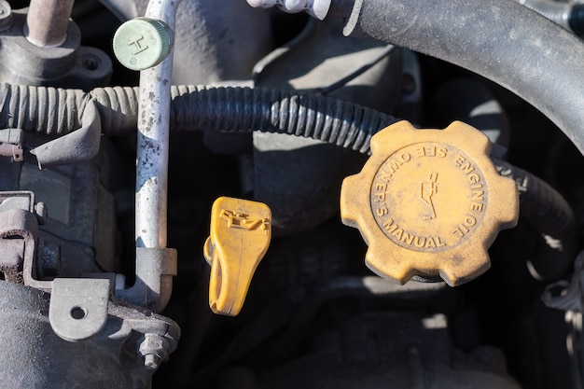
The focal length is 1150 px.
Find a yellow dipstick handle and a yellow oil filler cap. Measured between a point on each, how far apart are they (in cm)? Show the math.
Yellow dipstick handle: pixel (235, 250), depth ≈ 47.0 cm
Yellow oil filler cap: pixel (428, 203), depth ≈ 47.5 cm
Difference across the image ≈ 8.2 cm
Depth difference = 47.5 − 47.0 = 0.5 cm
Distance = √(difference across the image² + depth difference²) = √(8.2² + 0.5²) = 8.2 cm
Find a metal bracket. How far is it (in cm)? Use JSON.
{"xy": [78, 307], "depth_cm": 45.7}
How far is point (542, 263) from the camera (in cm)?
65.0
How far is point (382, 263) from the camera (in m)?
0.470
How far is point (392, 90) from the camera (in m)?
0.620
